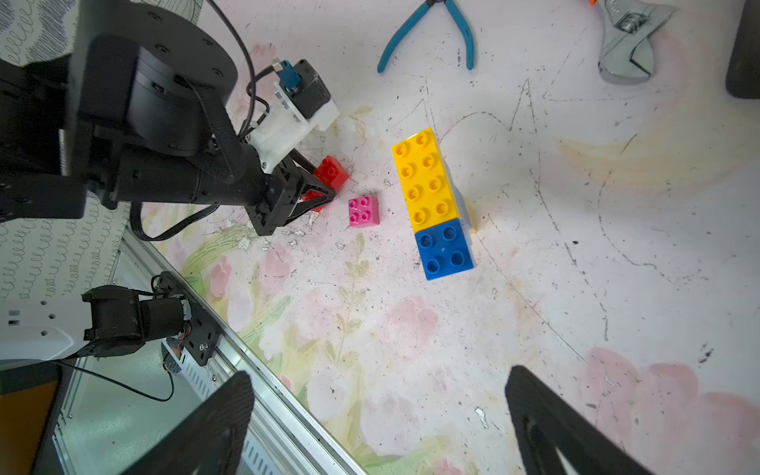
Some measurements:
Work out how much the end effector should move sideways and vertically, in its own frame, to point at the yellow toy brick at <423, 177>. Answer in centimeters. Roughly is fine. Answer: right: 3 centimeters / up: 4 centimeters
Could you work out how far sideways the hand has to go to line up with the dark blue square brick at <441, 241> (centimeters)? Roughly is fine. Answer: right: 4 centimeters
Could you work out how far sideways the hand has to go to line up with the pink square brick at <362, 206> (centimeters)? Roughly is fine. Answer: left: 2 centimeters
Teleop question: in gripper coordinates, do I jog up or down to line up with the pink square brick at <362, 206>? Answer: down
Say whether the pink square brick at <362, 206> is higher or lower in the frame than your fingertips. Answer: higher
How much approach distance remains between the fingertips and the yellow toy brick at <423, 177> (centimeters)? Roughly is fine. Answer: approx. 12 centimeters
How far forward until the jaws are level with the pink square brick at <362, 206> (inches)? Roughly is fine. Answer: approx. 9 inches
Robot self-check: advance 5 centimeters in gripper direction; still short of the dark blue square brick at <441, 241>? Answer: yep
